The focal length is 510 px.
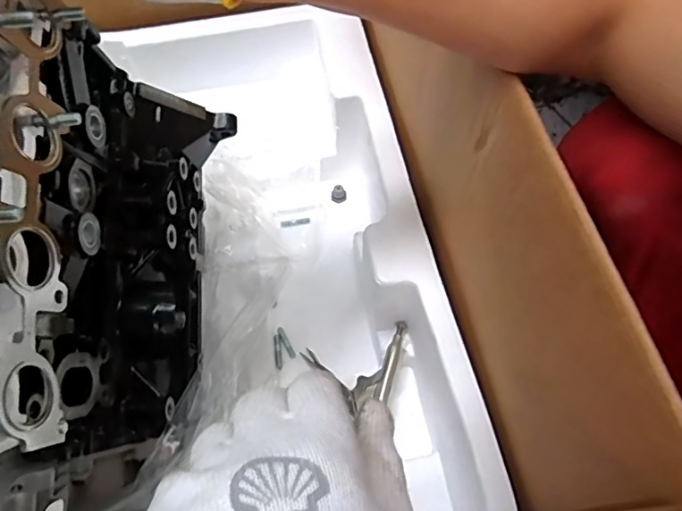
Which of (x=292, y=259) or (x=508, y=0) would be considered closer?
(x=508, y=0)

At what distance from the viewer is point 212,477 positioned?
0.623ft

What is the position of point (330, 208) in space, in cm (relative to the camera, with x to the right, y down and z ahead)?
(-1.6, -7.1, 77.9)

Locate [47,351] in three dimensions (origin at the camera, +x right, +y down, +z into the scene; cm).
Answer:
(-19.3, 6.3, 33.8)

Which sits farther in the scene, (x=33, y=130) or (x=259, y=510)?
(x=33, y=130)

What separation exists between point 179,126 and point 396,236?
262 millimetres

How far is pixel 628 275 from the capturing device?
328 millimetres

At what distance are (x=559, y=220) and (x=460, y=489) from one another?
1.140 feet

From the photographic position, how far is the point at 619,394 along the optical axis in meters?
0.262

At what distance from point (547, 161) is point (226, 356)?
1.250ft

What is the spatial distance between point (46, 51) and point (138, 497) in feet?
1.152

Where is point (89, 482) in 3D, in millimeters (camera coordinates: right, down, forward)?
(-194, 176, 396)

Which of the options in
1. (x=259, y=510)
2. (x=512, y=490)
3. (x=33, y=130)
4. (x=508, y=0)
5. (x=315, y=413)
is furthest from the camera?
(x=512, y=490)

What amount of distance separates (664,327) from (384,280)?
0.252 meters

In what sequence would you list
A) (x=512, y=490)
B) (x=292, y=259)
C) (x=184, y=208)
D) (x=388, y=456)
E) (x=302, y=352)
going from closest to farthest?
(x=388, y=456) < (x=512, y=490) < (x=184, y=208) < (x=302, y=352) < (x=292, y=259)

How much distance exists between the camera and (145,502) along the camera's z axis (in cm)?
44.0

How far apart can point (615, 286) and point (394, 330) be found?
0.376 m

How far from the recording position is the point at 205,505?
0.180 meters

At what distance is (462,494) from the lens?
1.726 ft

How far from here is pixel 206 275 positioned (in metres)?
0.676

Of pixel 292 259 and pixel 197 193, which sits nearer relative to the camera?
pixel 197 193

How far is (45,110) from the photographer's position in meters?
0.320

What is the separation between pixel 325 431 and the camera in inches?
7.84
